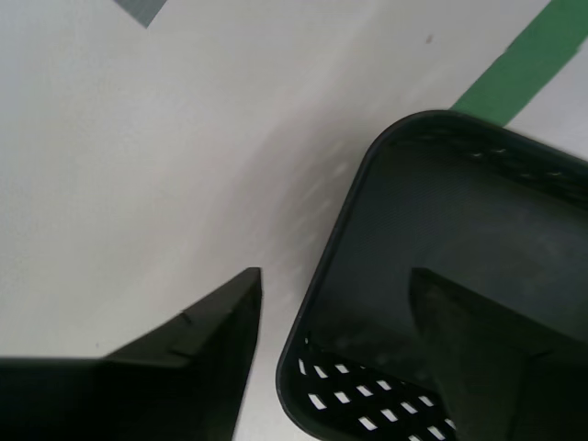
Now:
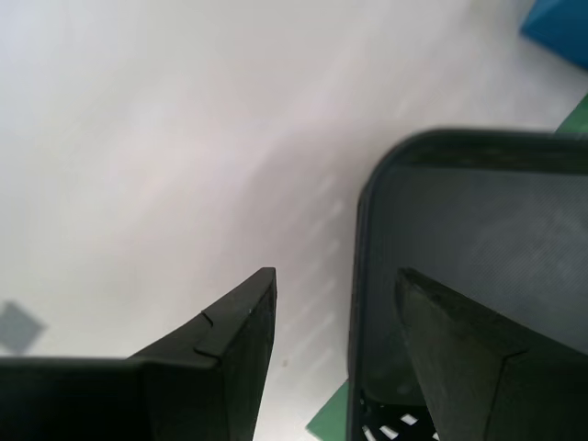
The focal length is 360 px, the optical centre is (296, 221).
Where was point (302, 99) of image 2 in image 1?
out of view
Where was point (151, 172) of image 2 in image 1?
out of view
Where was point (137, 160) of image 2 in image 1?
out of view
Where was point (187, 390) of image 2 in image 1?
on the gripper
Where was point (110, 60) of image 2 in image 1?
out of view
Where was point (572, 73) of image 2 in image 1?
out of view
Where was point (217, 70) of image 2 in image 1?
out of view
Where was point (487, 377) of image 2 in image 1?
on the gripper
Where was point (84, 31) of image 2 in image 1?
out of view
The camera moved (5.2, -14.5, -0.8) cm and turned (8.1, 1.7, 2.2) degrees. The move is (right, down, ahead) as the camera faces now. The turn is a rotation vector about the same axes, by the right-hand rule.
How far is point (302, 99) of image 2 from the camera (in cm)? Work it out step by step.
Match in image 1: out of view, so can't triangulate
Depth by eye ≈ 18.0 cm
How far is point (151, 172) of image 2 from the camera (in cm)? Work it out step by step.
Match in image 1: out of view, so can't triangulate
Depth by eye ≈ 18.9 cm
